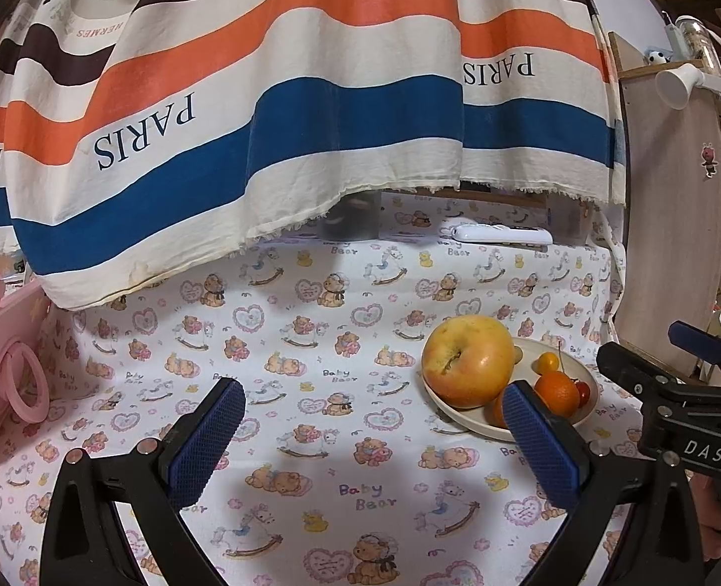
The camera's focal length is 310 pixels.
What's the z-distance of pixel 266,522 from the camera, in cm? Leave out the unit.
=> 15
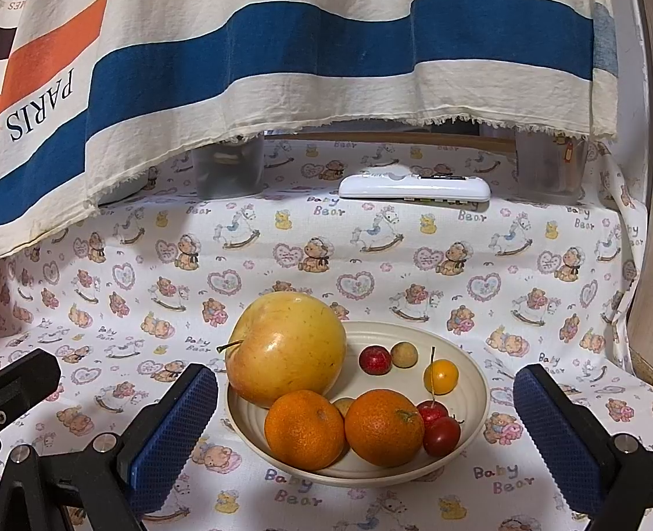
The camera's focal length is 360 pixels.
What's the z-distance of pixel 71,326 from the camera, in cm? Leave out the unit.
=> 38
